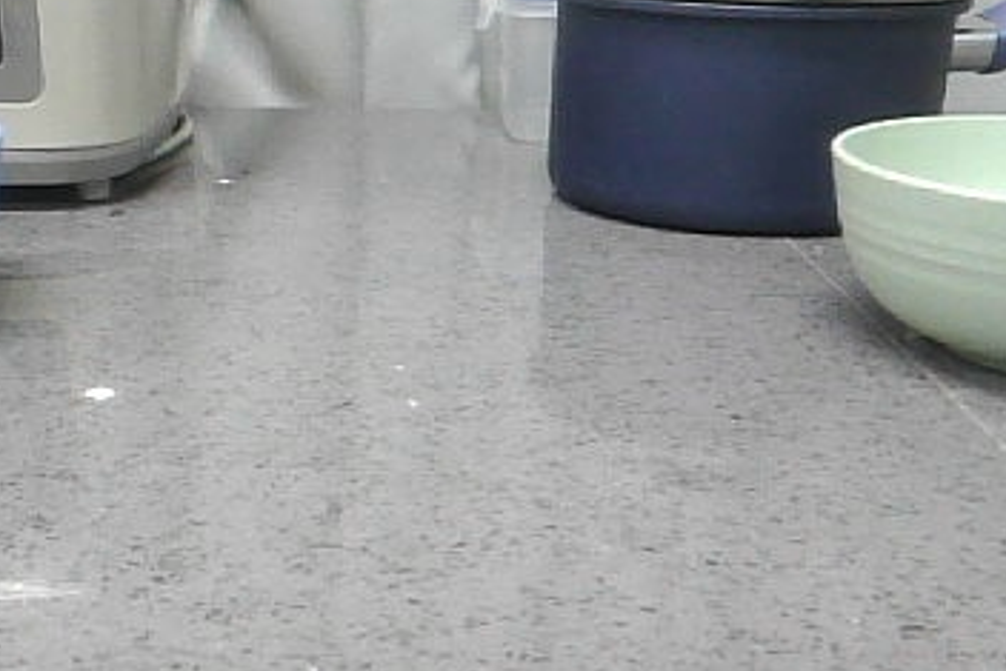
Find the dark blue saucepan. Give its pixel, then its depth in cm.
(678, 118), 53.3 cm
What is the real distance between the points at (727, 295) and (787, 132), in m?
0.06
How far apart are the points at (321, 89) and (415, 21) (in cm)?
9.0
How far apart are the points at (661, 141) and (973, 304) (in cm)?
19.3
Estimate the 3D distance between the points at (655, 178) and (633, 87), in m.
0.04
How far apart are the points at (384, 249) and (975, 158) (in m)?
0.44
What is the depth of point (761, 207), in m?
0.54
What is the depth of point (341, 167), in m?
0.89
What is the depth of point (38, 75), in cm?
55.6
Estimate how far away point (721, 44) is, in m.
0.52
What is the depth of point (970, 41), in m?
0.58
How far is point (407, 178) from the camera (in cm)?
84.0
